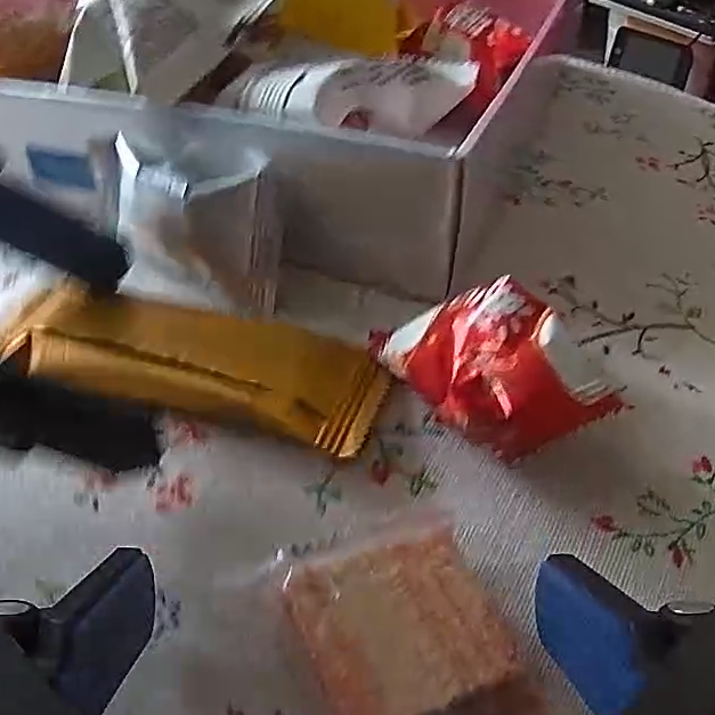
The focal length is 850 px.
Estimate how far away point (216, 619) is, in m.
0.164
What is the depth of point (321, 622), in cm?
13.3
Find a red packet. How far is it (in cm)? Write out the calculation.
Position in the image: (501, 368)
Edges: (445, 422), (565, 324)
Size in the image = sqrt((565 - 445)**2 + (422 - 324)**2) = 155 px
Physical size ~ 3.3 cm
Distance from the camera = focal length * physical size / size in the image = 850 * 3.3 / 155 = 18.1 cm
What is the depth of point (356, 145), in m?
0.205
